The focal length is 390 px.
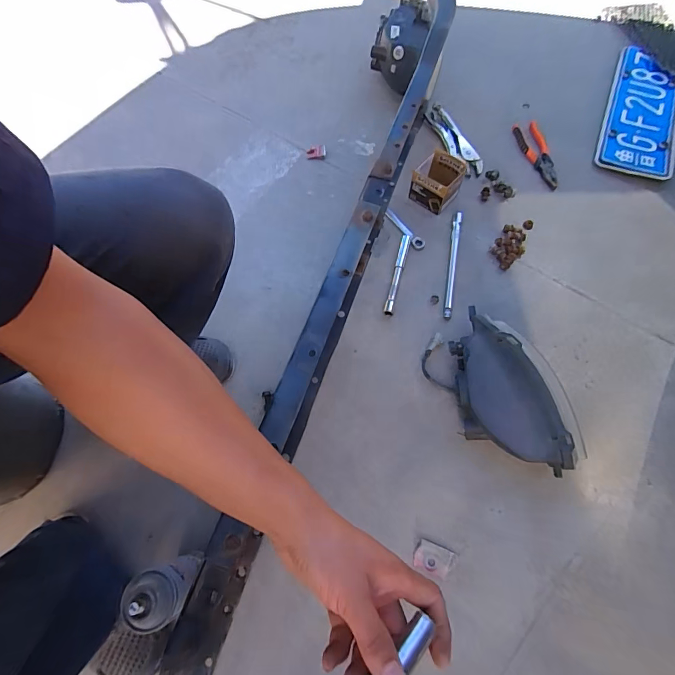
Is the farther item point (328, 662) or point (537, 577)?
point (537, 577)

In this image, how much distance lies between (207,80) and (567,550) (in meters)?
1.275

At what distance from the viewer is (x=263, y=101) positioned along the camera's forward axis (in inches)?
39.13

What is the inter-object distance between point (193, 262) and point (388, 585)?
31.5 cm

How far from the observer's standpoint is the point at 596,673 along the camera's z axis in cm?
53.9

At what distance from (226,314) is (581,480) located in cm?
69.3

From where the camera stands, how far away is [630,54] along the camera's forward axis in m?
0.975

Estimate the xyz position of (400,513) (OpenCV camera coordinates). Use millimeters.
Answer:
(99, 277, 615)

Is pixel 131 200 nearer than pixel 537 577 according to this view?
Yes

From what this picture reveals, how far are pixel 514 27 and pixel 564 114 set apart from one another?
1.060ft

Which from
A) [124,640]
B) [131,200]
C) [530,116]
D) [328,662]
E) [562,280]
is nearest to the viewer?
[328,662]

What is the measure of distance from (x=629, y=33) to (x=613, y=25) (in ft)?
0.169

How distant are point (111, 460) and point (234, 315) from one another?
1.092ft

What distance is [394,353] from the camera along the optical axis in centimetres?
72.3

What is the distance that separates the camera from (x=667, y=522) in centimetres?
61.7

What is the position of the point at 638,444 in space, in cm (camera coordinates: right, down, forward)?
(51.2, 18.2, 66.2)

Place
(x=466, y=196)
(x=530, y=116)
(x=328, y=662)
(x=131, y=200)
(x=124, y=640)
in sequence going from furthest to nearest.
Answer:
(x=530, y=116), (x=466, y=196), (x=124, y=640), (x=131, y=200), (x=328, y=662)

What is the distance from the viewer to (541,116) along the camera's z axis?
959 mm

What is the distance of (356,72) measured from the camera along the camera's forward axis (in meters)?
1.011

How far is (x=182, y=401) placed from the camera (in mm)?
276

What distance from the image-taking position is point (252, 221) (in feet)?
2.745

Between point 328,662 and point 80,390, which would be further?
point 328,662

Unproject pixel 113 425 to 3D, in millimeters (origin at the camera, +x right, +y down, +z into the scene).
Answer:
(-156, 62, 271)
